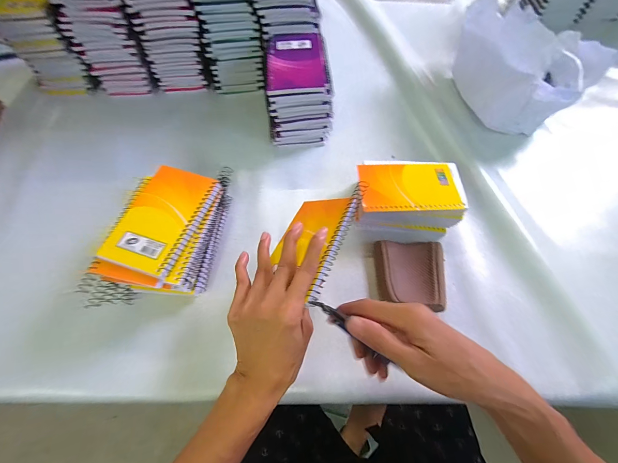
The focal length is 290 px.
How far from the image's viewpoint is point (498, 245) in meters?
0.395

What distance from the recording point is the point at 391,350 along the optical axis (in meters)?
0.221

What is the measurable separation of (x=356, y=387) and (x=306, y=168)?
324 mm

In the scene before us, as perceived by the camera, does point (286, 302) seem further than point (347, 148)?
No

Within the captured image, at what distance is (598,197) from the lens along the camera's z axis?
456mm

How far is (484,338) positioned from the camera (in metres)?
0.340

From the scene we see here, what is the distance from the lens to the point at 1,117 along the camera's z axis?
528 mm

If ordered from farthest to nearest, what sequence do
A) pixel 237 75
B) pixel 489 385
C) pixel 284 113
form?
pixel 237 75
pixel 284 113
pixel 489 385

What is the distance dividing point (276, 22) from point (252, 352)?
488mm

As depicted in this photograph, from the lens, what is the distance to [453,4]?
71.8 centimetres

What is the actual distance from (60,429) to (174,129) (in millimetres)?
1220

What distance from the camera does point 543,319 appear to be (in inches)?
13.74

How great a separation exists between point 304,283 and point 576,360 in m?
0.336

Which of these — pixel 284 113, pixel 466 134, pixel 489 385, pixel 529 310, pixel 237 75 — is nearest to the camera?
pixel 489 385

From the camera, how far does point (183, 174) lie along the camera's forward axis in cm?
35.8

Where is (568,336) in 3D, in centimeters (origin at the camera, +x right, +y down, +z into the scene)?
(30.9, 12.5, 34.3)

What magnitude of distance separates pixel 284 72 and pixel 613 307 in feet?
1.733

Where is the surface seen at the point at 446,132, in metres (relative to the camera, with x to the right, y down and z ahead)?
(0.236, -0.171, 0.494)

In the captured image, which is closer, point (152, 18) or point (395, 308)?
point (395, 308)

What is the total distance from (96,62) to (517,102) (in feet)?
2.322

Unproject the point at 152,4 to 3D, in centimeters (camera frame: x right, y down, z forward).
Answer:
(-24.0, -34.6, 43.9)

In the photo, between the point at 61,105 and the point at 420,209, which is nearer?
the point at 420,209

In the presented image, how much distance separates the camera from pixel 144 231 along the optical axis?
0.319 meters
